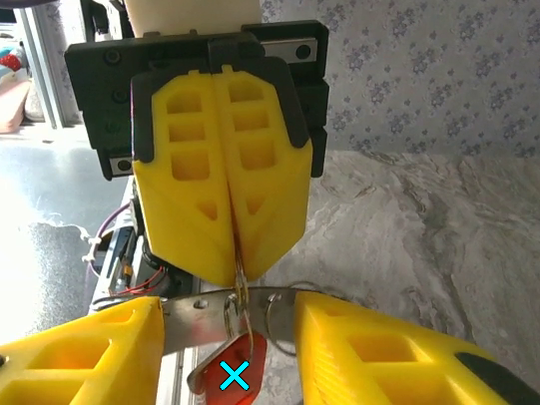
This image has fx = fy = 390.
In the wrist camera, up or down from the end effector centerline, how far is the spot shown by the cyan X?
down 3 centimetres
